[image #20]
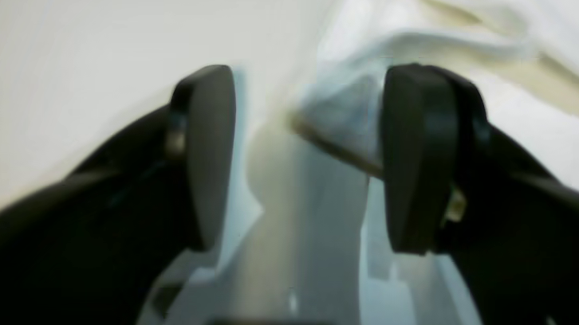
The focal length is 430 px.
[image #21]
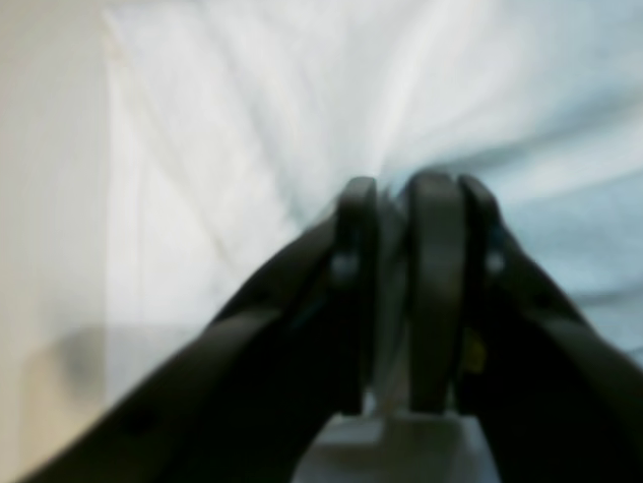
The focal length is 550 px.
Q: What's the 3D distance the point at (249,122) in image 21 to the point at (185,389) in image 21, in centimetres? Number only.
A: 7.9
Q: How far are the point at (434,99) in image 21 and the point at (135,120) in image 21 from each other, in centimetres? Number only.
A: 7.1
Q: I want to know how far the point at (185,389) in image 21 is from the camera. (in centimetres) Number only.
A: 7.0
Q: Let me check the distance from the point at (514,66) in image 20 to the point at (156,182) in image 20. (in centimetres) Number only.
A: 11.6
